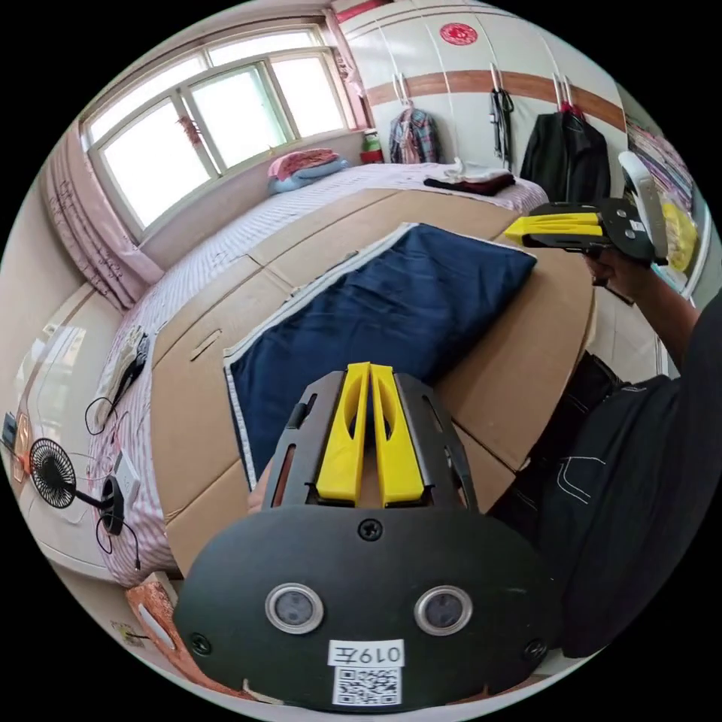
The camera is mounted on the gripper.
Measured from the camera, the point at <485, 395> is 30.1 centimeters away.
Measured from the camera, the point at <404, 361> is 32.2 centimeters away.
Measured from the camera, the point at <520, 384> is 29.2 centimeters away.
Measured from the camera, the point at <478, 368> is 32.4 centimeters away.
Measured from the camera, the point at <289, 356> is 39.0 centimeters away.
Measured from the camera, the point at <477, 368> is 32.4 centimeters away.
